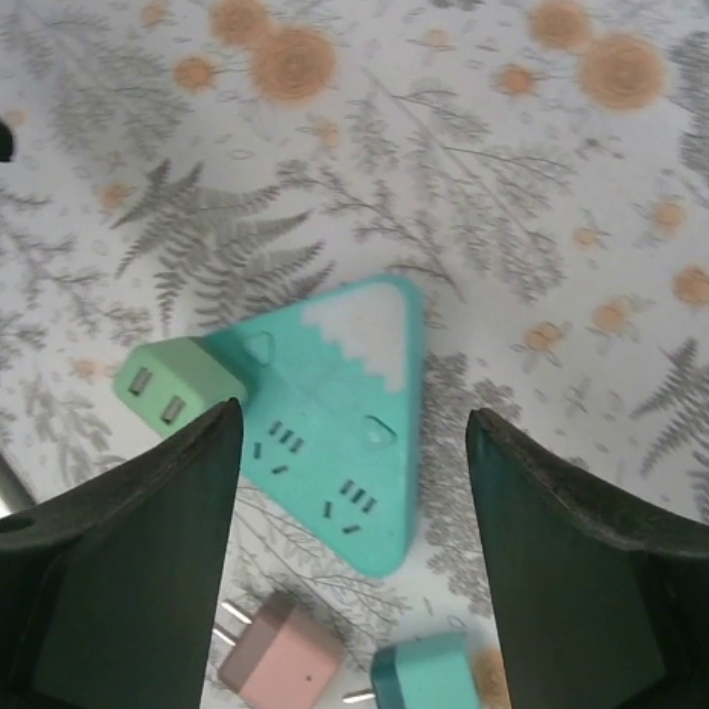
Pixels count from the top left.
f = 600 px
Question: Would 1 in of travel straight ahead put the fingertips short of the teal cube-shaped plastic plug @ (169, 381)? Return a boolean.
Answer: True

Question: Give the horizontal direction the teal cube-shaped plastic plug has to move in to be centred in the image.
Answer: Right

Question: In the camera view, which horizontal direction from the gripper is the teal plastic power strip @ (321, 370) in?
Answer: Left

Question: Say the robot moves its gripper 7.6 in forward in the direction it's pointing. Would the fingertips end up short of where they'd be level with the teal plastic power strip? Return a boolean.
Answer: False

